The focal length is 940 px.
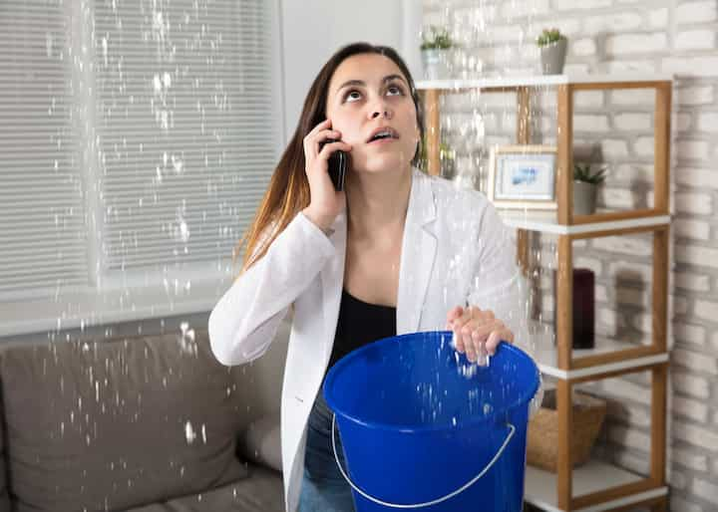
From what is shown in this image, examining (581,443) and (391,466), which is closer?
(391,466)

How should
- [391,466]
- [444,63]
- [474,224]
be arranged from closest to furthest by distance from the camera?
[391,466], [474,224], [444,63]

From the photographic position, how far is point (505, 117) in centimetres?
306

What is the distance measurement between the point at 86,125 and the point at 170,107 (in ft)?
0.94

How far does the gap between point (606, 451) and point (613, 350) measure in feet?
1.36

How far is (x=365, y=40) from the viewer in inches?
136

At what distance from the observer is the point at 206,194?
3.16m

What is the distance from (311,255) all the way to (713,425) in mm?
1449

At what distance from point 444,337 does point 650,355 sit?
132 centimetres

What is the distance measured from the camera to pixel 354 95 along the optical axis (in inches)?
65.9

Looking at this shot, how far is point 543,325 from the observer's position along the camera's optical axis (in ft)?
9.77

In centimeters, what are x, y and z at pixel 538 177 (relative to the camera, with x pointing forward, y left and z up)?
(269, -52, 22)

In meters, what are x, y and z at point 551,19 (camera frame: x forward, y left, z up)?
(2.81, -0.58, 0.71)

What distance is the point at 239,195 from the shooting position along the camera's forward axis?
323 cm

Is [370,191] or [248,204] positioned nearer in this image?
[370,191]

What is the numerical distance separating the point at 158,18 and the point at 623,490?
2009 mm

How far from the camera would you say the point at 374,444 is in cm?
118

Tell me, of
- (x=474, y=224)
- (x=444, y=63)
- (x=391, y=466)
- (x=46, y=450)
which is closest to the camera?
(x=391, y=466)

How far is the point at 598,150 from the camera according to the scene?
2.71 metres

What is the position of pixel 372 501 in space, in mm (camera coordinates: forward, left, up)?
(1239, -18, -325)

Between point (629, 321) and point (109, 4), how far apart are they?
72.4 inches

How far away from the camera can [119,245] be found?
3.02 metres

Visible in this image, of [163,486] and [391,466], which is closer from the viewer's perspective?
[391,466]
